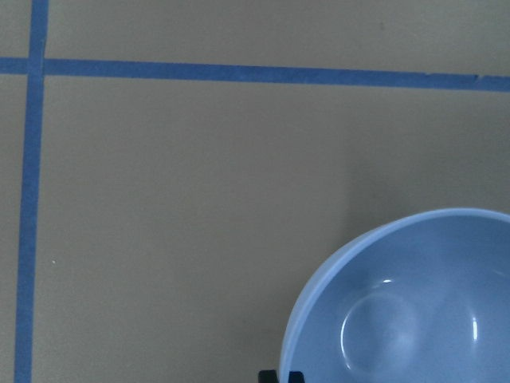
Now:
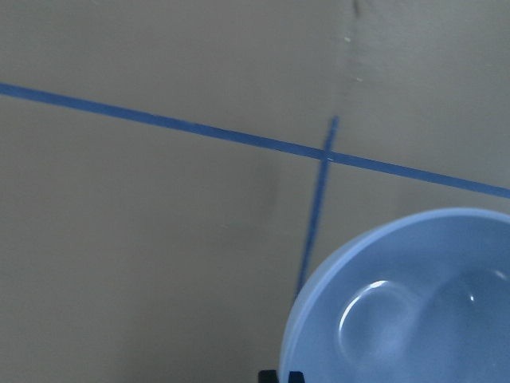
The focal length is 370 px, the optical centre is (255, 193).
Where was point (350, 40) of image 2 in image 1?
out of view
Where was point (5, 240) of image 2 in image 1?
[259, 286]
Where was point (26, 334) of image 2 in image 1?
out of view
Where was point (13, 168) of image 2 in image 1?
[254, 184]
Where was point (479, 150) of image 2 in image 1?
out of view
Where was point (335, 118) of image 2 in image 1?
out of view
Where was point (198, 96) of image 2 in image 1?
[483, 37]
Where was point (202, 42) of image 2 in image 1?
out of view
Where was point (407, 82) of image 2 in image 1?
out of view
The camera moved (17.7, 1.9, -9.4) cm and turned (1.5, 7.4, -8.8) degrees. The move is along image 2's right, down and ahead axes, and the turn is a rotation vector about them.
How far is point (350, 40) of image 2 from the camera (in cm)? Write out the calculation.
Same point in image 1: out of view, so can't triangulate
Estimated depth ≈ 37.1 cm
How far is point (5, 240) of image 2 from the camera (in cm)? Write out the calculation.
Same point in image 1: (259, 286)
Lens distortion: small
With the camera's turn undone = (259, 286) rotated by (-1.5, -7.4, 8.8) degrees = (196, 293)
Disparity in x = 196 − 5 = 191 px
Pixels from centre = 196 − 255 = -59 px
Depth = (focal length × move right − pixels from centre × move ahead) ÷ disparity = (370 × 17.7 − (-59) × (-9.4)) ÷ 191 = (6549 − 554.6) ÷ 191 = 5994.4 ÷ 191 = 31.4 cm
